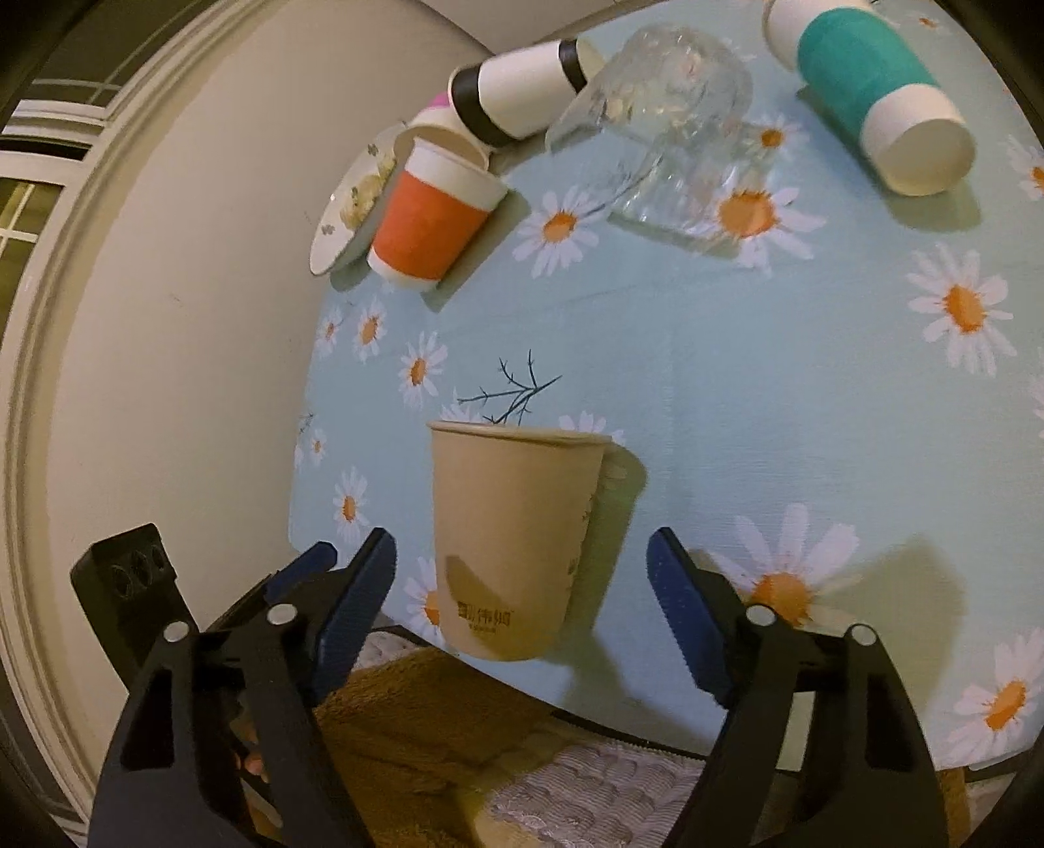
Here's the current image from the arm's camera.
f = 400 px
Operator: If this scene were split into depth-ordered layers for compositing, would the layer for the brown paper cup at (513, 490) sit above the layer for the orange cup at (444, 198)?
A. yes
B. no
Robot: A
Operator: Reading the picture as a north-up map, is the brown paper cup at (513, 490) further south than the orange cup at (444, 198)?
A. yes
B. no
Robot: A
